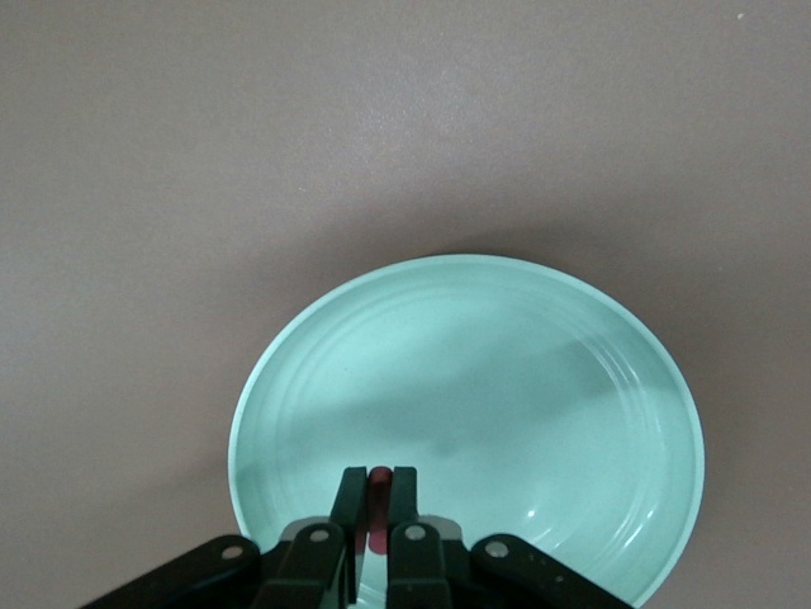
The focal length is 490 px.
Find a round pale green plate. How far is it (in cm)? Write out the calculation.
Position in the image: (488, 373)
Endpoints: (248, 382), (702, 451)
Apparent size = √((702 − 248)² + (451 − 382)²) = 459 px
Real size ≈ 18.4 cm
Depth = focal length × real size / apparent size = 490 × 18.4 / 459 = 19.6 cm
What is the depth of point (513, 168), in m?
0.198
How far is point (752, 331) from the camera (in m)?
0.211
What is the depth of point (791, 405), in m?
0.219
